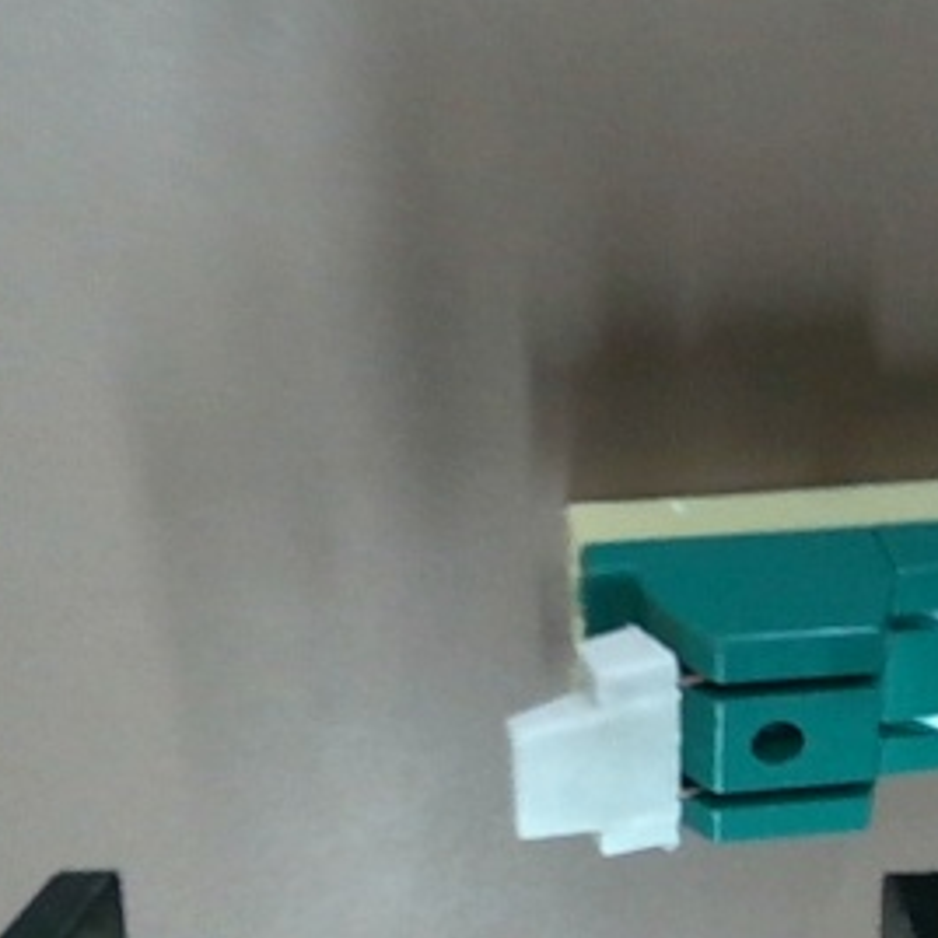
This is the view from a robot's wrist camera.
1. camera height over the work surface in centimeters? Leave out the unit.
22.0
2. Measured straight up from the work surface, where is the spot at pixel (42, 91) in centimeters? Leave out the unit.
0.0
